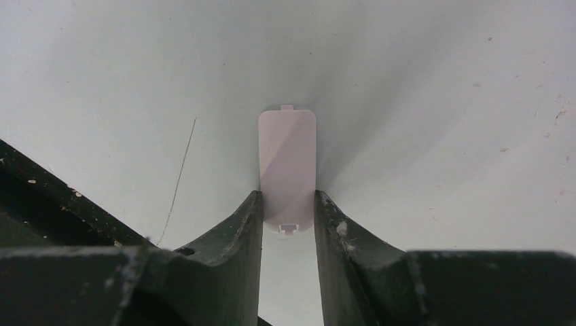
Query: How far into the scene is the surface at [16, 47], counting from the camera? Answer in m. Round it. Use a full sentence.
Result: The surface at [16, 47] lies at roughly 0.13 m from the camera.
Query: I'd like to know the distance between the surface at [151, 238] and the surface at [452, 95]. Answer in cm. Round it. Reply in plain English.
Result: Straight-line distance, the surface at [151, 238] to the surface at [452, 95]: 17 cm.
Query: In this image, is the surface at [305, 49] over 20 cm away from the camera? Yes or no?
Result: No
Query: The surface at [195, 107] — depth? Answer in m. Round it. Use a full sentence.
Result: From the viewpoint of this photo, the surface at [195, 107] is 0.14 m away.
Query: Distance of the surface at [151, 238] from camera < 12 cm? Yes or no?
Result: No
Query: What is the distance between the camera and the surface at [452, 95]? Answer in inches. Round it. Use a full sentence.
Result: Along the camera's viewing axis, the surface at [452, 95] is 5 in out.
